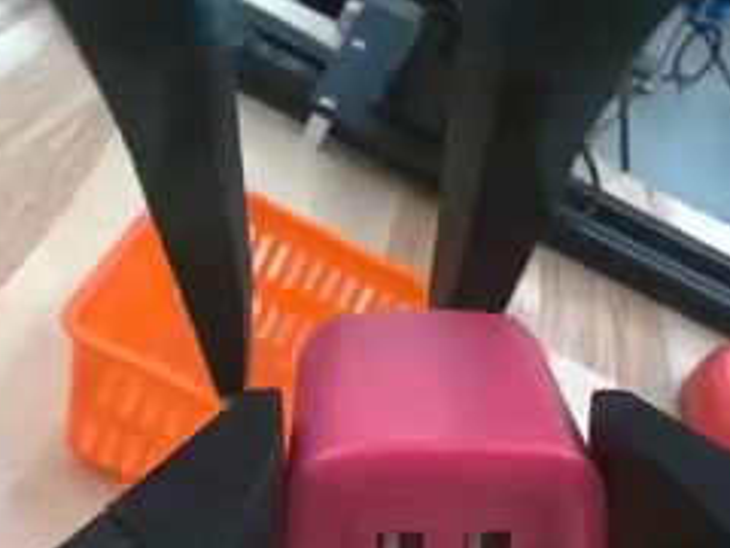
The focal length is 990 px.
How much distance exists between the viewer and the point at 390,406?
98mm

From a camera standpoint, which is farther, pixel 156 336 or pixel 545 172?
pixel 156 336

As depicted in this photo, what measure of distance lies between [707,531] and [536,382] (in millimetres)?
32

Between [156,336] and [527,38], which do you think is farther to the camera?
[156,336]

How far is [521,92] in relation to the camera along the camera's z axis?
128mm

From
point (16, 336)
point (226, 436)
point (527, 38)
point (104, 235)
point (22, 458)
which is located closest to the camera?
point (226, 436)

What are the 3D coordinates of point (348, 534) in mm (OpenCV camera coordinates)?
(-2, 24, 92)

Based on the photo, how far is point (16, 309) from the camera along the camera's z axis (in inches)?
13.83

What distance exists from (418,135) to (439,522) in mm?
487

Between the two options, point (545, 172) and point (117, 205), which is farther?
point (117, 205)

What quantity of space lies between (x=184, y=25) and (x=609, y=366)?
1.371 feet

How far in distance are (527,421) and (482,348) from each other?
18 mm

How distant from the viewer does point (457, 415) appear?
0.097 m

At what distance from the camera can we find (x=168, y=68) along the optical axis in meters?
0.125

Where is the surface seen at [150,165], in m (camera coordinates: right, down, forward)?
(-0.029, -0.014, 0.131)

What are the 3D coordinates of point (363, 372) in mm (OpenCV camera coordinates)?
(0, 10, 106)

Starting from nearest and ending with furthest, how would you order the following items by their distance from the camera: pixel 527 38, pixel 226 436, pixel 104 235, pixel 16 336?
pixel 226 436, pixel 527 38, pixel 16 336, pixel 104 235

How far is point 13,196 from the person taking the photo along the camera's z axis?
0.402 m

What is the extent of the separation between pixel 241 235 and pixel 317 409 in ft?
0.147

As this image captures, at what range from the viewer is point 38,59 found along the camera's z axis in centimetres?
50.2

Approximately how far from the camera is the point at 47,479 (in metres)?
0.300

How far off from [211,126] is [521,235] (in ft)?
0.148

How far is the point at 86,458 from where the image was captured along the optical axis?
0.306m
